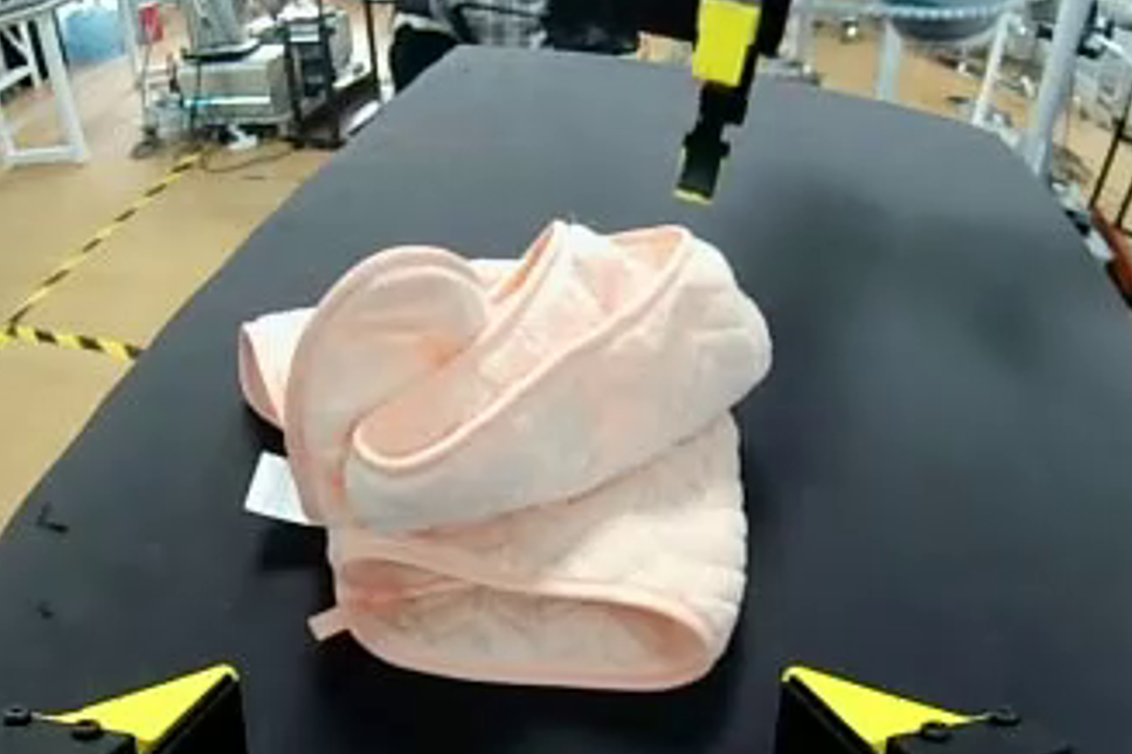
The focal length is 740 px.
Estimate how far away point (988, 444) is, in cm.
34.0
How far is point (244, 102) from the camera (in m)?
2.354
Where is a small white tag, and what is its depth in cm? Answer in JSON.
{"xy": [275, 496], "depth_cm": 31.4}
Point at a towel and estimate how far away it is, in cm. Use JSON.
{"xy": [514, 444], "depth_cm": 23.5}
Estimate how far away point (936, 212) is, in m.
0.526
